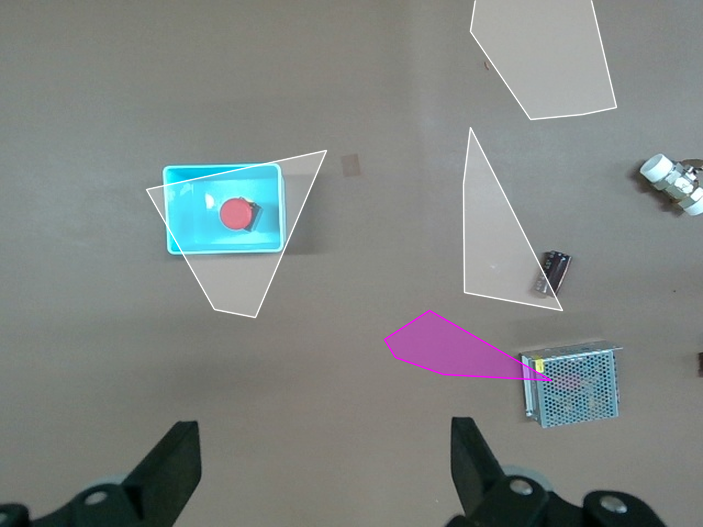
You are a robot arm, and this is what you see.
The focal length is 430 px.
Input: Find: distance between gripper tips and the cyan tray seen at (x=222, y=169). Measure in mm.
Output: 436 millimetres
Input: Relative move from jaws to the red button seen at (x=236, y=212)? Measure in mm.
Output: Left 133 millimetres, then up 99 millimetres, then forward 360 millimetres
